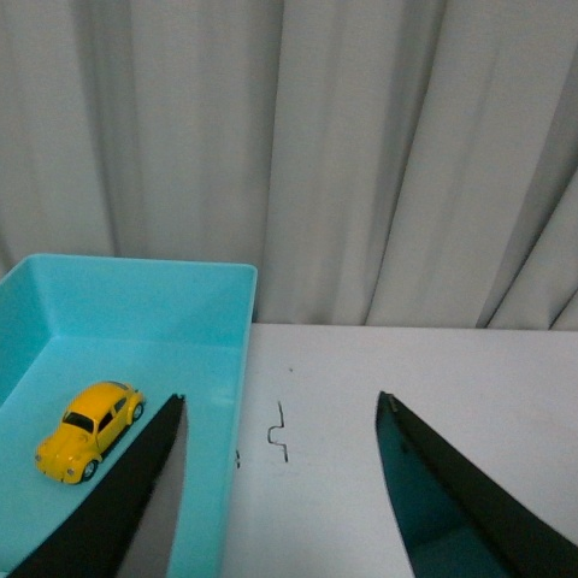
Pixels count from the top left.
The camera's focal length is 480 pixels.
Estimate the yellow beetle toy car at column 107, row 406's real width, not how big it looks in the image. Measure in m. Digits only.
0.046

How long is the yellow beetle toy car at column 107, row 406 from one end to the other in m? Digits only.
0.096

